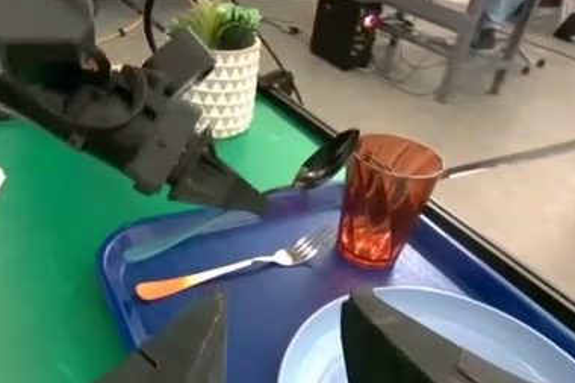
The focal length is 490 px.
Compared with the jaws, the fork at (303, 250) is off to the right.
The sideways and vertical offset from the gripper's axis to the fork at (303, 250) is 0.045 meters to the right and 0.145 meters down.
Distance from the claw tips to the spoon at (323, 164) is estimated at 0.294 meters.
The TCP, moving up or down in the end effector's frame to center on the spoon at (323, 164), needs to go 0.033 meters down.
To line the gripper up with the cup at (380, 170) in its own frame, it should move 0.106 meters to the right and 0.050 meters down.
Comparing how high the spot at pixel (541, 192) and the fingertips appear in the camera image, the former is higher.
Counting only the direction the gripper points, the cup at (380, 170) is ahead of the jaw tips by 0.335 meters.
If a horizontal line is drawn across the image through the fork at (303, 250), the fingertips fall below it.
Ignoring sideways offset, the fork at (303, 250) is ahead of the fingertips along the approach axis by 0.376 meters.
